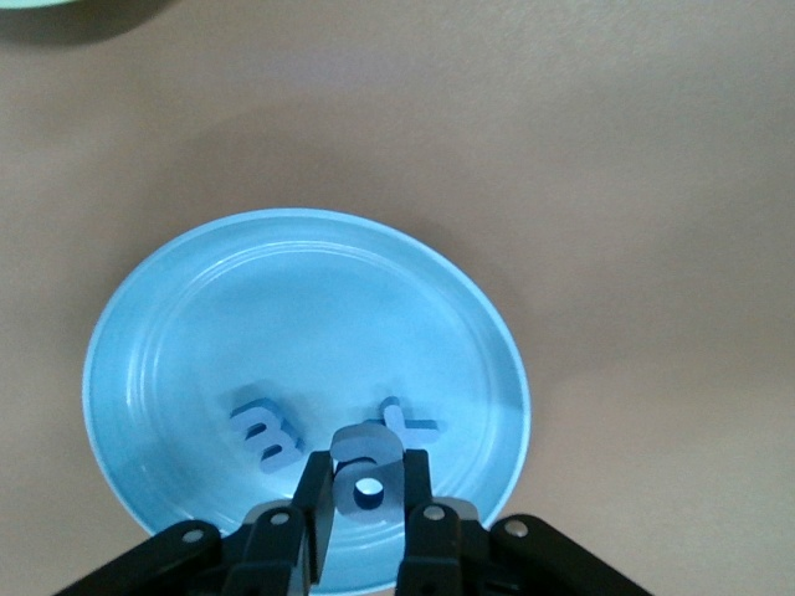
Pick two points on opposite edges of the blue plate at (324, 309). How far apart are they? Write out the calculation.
Real span ≈ 18.6 cm
Edges: (85, 377), (519, 361)
Apparent span = √((519 - 85)² + (377 - 361)²) = 434 px
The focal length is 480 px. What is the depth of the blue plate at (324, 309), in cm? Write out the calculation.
Depth = focal length · real span / apparent span = 480 · 18.6 / 434 = 20.6 cm
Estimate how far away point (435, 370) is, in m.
0.23
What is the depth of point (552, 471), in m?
0.25
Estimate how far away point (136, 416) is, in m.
0.22
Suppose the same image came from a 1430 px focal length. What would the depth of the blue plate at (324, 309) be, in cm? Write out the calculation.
Depth = focal length · real span / apparent span = 1430 · 18.6 / 434 = 61.3 cm
